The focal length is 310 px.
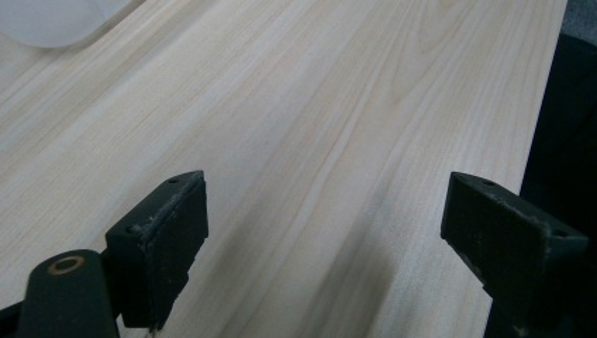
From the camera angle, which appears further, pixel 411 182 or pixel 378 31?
pixel 378 31

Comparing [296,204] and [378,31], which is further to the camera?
[378,31]

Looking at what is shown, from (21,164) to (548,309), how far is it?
18.1cm

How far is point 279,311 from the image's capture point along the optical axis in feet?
0.372

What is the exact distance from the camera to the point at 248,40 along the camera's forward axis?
0.532 ft

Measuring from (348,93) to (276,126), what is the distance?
0.135 ft

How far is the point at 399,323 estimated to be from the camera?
11.5 cm

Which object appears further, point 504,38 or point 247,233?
point 504,38

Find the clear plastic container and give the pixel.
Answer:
[61, 17]

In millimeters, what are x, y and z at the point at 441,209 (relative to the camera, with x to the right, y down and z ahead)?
(63, 18, 135)

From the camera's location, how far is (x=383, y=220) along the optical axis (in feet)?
0.428

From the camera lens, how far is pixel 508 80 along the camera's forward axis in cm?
16.8

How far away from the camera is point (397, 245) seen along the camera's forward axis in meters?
0.127

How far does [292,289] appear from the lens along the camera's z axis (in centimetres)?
11.7

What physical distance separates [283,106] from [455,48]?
0.352 ft

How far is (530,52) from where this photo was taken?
0.583ft

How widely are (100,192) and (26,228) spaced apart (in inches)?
1.11

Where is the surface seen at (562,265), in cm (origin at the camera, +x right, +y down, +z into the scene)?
(5.3, 1.9, 6.1)
